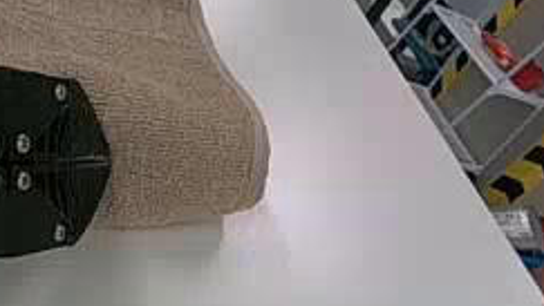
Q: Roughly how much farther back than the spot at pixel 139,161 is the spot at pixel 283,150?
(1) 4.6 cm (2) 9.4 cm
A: 2
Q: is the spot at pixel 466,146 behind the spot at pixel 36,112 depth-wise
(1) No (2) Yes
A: 2
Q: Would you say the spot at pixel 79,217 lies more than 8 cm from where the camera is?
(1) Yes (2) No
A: 1
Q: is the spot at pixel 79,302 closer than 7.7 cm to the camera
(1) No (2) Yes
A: 1
